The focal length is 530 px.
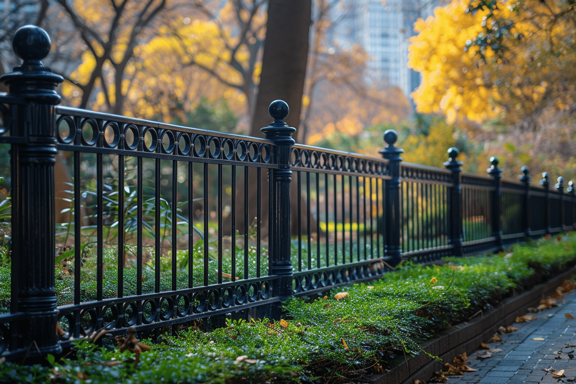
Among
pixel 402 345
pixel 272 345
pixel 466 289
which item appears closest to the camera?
pixel 272 345

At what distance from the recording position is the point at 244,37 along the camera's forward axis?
1942 centimetres

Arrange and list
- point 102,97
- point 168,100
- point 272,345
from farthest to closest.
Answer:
point 102,97 > point 168,100 > point 272,345

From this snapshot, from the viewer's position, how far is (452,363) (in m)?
4.48

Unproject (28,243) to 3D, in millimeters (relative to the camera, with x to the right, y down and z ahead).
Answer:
(-1239, 245, 2539)

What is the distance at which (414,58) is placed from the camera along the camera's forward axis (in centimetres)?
1764

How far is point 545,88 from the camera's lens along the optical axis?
14.2 m

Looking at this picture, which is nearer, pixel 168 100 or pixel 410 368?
pixel 410 368

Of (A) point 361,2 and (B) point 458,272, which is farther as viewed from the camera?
(A) point 361,2

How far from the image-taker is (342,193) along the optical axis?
5.19 meters

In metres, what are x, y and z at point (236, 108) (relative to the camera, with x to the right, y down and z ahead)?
(-3.36, -5.39, 34.47)

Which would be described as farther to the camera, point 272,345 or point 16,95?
point 272,345

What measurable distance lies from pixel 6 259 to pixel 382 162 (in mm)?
3955

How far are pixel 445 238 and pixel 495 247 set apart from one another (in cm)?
241

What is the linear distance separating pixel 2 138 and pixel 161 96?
13.1 meters

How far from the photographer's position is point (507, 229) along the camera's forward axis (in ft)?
35.6

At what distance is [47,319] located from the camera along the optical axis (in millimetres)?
2551

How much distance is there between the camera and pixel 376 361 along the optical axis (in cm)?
338

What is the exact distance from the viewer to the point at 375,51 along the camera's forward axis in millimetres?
49719

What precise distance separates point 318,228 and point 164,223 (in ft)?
6.58

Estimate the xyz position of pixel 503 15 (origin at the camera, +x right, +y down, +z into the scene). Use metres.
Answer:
(4.03, -3.31, 9.98)

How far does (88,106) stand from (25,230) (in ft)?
60.1

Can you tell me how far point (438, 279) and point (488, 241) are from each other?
15.0 feet
